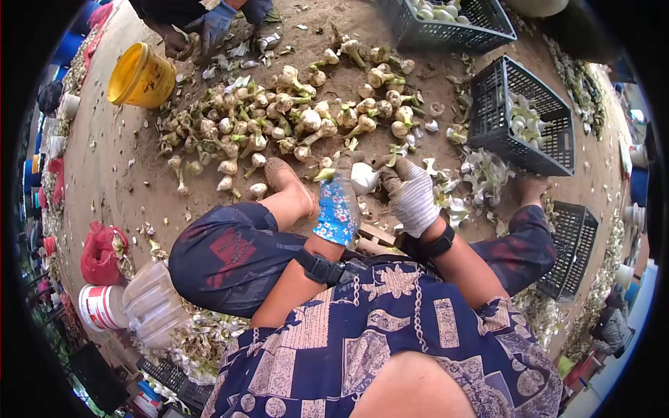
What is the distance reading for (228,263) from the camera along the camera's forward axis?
259 mm

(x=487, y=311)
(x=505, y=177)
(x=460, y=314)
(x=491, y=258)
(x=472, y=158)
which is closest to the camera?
(x=460, y=314)

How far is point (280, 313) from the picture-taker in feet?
0.883

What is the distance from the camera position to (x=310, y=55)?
583mm

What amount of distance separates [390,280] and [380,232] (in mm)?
379

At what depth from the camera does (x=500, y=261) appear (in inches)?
14.68

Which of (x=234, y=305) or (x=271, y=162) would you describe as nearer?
(x=234, y=305)

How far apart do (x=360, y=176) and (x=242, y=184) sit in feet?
1.618

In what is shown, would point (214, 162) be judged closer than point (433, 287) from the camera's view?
No

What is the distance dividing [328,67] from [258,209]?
52.2cm

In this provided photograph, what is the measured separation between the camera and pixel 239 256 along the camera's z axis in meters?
0.273

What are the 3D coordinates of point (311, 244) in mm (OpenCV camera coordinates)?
(-37, 47, 298)

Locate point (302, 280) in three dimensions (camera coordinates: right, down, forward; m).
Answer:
(-0.049, 0.096, 0.287)

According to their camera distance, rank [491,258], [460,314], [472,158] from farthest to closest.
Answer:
[472,158], [491,258], [460,314]

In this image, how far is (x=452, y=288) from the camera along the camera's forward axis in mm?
257

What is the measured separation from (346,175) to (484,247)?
1.248 ft

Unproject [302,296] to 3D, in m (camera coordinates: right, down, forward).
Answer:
(-0.048, 0.117, 0.278)

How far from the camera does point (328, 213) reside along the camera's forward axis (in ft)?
0.961

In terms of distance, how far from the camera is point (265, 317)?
27.1 cm

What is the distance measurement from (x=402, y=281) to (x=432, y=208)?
0.361 ft

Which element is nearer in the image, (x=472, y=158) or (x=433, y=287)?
(x=433, y=287)

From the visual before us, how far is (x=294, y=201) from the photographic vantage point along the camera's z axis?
0.508m

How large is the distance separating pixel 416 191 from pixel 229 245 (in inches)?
10.48
